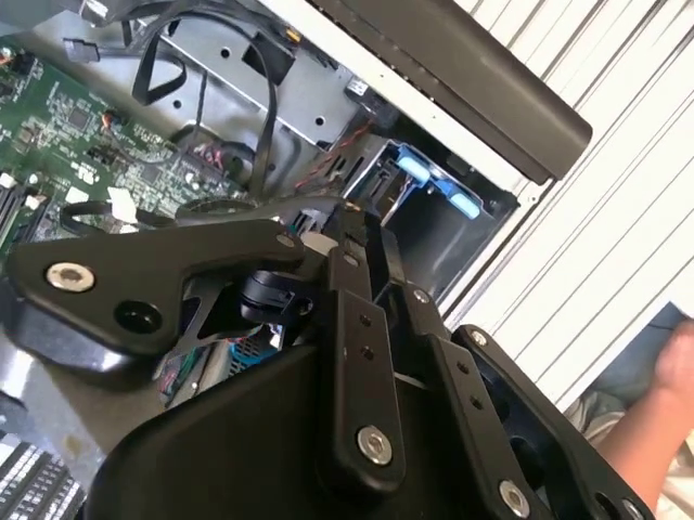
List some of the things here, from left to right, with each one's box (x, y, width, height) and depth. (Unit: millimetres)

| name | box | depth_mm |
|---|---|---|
| green circuit board | [0, 38, 237, 226] | 306 |
| black flat cable | [60, 200, 115, 37] | 199 |
| black flat cable | [120, 21, 13, 27] | 197 |
| black flat cable | [131, 32, 56, 74] | 242 |
| black flat cable | [177, 11, 101, 189] | 240 |
| blue drive bracket | [396, 145, 85, 75] | 197 |

